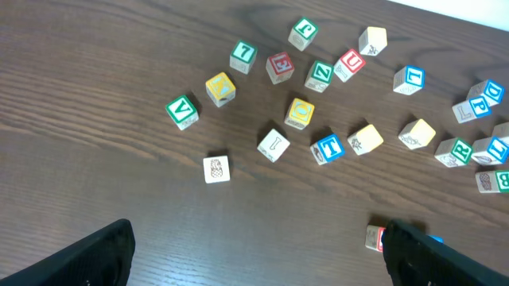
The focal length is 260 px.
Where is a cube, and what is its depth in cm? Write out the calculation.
Pixel: (274, 143)
Edge pixels: (265, 155), (282, 135)
Apparent size = √((282 − 265)² + (155 − 135)²) = 26 px
True size ≈ 3.3 cm
Depth = focal length × true size / apparent size = 260 × 3.3 / 26 = 33.0 cm
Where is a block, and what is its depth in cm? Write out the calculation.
Pixel: (180, 110)
Edge pixels: (174, 100), (190, 124)
Apparent size = √((190 − 174)² + (124 − 100)²) = 29 px
True size ≈ 3.7 cm
Depth = focal length × true size / apparent size = 260 × 3.7 / 29 = 33.2 cm
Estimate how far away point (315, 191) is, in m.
0.362
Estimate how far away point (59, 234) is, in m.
0.313
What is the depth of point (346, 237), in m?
0.353
